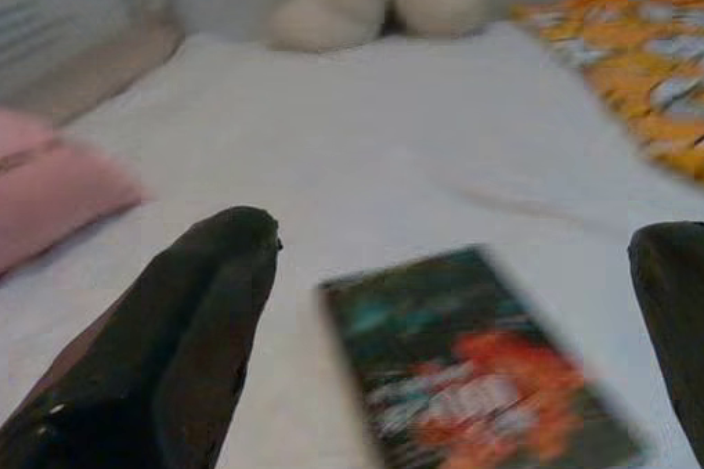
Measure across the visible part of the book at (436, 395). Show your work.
Physical size ≈ 13.9 cm
Endpoints: (366, 424), (558, 345)
Size in the image = √((558 - 366)² + (424 - 345)²) = 208 px
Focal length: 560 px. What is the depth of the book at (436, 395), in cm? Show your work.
Distance = focal length × physical size / size in the image = 560 × 13.9 / 208 = 37.4 cm
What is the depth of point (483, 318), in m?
0.41
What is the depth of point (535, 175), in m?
0.61
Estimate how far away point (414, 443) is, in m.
0.32
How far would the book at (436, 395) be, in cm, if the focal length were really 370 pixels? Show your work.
Distance = focal length × physical size / size in the image = 370 × 13.9 / 208 = 24.7 cm
